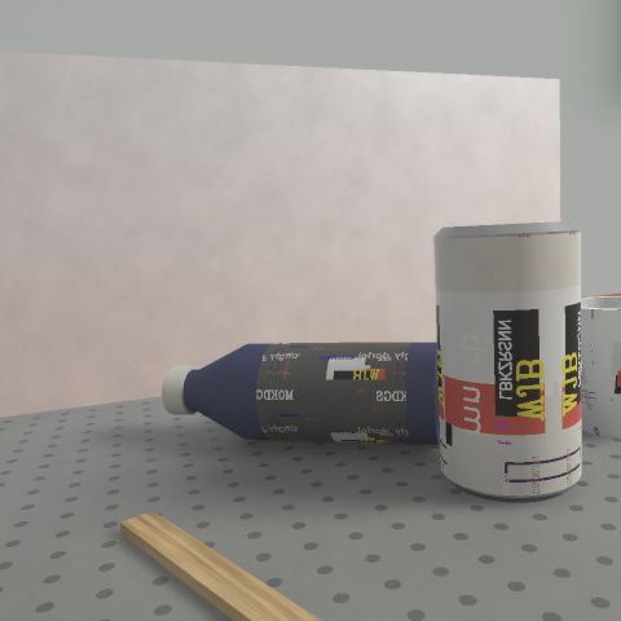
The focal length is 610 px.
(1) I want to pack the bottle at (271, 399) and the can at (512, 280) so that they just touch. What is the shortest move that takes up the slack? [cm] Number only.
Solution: 0.8
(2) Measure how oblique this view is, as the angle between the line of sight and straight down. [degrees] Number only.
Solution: 83
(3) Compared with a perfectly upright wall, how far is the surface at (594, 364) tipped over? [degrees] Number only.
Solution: 6
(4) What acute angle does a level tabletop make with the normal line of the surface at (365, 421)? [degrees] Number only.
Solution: 18
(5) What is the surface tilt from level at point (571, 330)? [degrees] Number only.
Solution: 90
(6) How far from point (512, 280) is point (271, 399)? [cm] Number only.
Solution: 15.4
